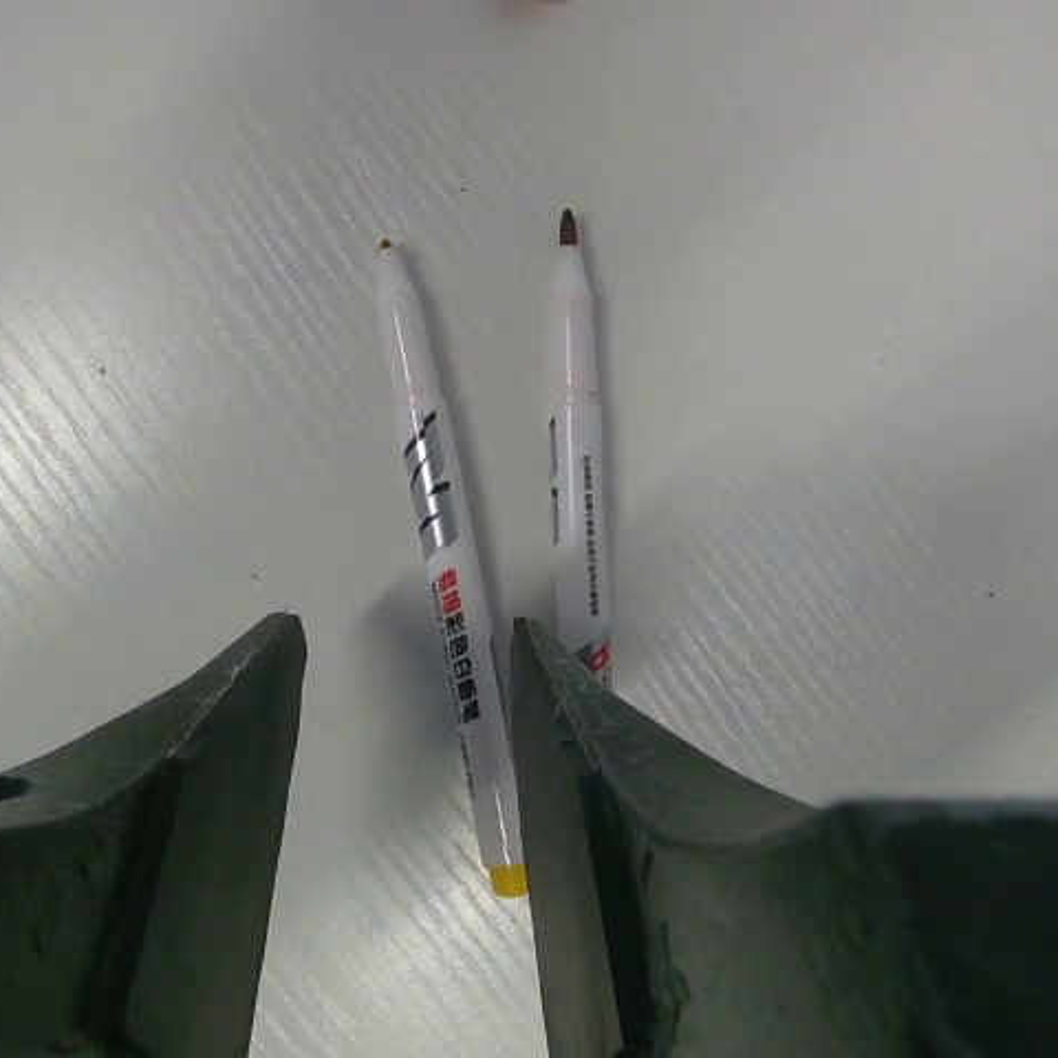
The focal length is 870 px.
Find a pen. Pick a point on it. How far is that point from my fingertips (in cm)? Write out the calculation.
Where the fingertips would meet: pixel (447, 644), depth ≈ 14.9 cm
Pen: pixel (426, 430), depth ≈ 16.5 cm
Ahead = object depth − fingertip depth = 16.5 − 14.9 = 1.6 cm
Right of the fingertips ≈ -0.4 cm
Down from the fingertips ≈ -3.9 cm
Straight-line distance = √(ahead² + right² + down²) = √(1.6² + (-0.4)² + (-3.9)²) = 4.2 cm
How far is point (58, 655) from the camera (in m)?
0.174
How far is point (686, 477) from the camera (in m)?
0.168
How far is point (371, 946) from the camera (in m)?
0.181
